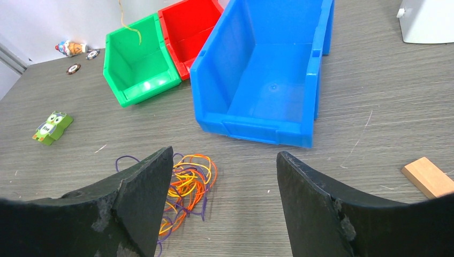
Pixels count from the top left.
Is the blue bin at <256, 70> left or right of the robot hand?

right

What's the fingertip-to-target distance if the target is the red bin at <188, 19>? Give it in inches.

17.4

Along the gripper's axis, how far is the blue bin at <256, 70> ahead of the jaws? Give it in inches.

10.2

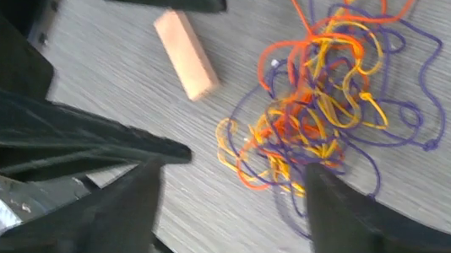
Is the knot at <432, 144> left or right of the robot hand?

right

What's the fingertip-to-target distance if the target is the small tan block? Give it in inches.

6.6

Along the gripper's axis, how far is the knot at <432, 144> ahead of the jaws? Give it in inches.

2.0

